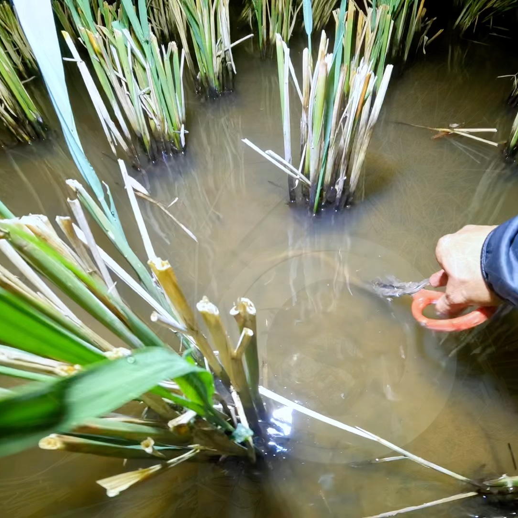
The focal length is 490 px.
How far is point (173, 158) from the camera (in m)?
0.801
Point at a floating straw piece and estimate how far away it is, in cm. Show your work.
Position in the image: (359, 432)
Edge pixels: (258, 388), (473, 482)
Size in pixels = sqrt((473 - 258)**2 + (482 - 388)**2) = 235 px
True size ~ 23.7 cm
Distance = focal length * true size / size in pixels = 490 * 23.7 / 235 = 49.4 cm
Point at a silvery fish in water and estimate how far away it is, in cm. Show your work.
Position in the image: (396, 287)
Edge pixels: (372, 288), (428, 283)
Size in pixels = sqrt((428 - 372)**2 + (288 - 283)**2) = 56 px
True size ~ 7.6 cm
Distance = focal length * true size / size in pixels = 490 * 7.6 / 56 = 66.5 cm
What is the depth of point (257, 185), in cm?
77.9
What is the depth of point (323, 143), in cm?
64.1
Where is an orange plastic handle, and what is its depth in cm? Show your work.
Position in the image: (448, 322)
Edge pixels: (411, 306), (486, 321)
Size in pixels = sqrt((486 - 411)**2 + (321 - 306)**2) = 76 px
True size ~ 8.8 cm
Distance = focal length * true size / size in pixels = 490 * 8.8 / 76 = 56.7 cm
